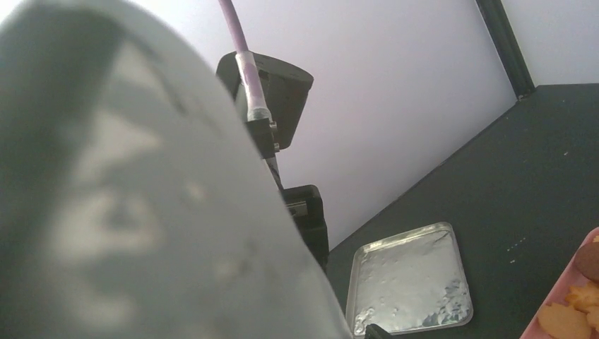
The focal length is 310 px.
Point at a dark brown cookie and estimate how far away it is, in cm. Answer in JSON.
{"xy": [587, 254], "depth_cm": 33.2}
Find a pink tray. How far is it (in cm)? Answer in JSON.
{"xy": [571, 278], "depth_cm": 33.9}
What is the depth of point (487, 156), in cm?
59.9
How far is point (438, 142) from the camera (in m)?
0.732
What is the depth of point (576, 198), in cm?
41.8
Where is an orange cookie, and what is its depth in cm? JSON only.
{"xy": [583, 296], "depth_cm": 31.4}
